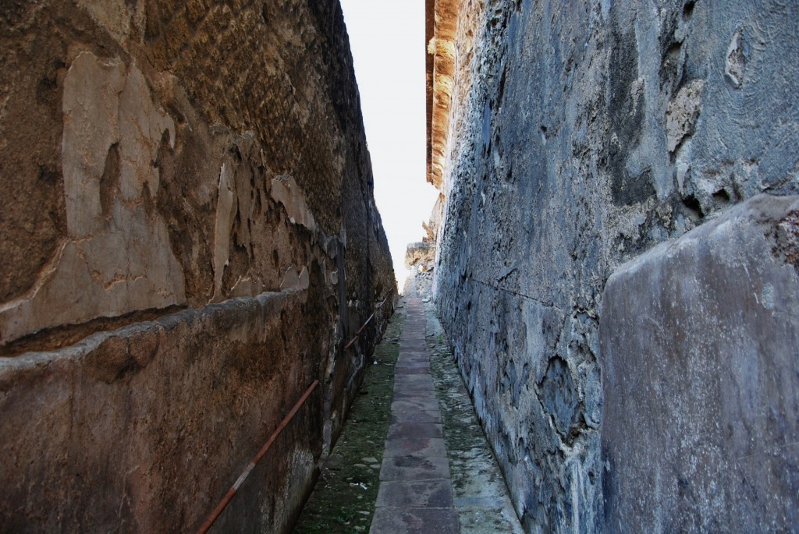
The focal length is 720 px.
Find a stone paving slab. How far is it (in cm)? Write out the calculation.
Position in the image: (415, 494)
Endpoints: (377, 494), (452, 493)
Apparent size = sqrt((452 - 377)**2 + (494 - 493)**2) = 75 px
Physical size ~ 47.0 cm
Depth = focal length * physical size / apparent size = 720 * 47.0 / 75 = 451.2 cm
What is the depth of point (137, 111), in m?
2.668
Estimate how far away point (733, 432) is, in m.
2.232
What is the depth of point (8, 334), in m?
2.211
